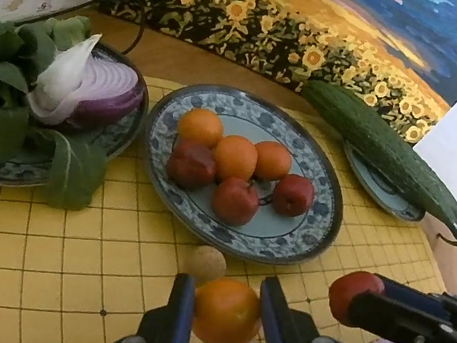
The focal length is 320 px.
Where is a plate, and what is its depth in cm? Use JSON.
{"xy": [275, 239], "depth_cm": 22.6}
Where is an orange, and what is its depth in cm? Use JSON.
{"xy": [226, 306], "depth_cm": 11.6}
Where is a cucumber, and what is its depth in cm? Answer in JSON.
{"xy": [360, 125], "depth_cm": 30.7}
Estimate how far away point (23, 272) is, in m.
0.15
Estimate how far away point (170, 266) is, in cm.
18.8
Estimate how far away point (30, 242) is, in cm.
15.8
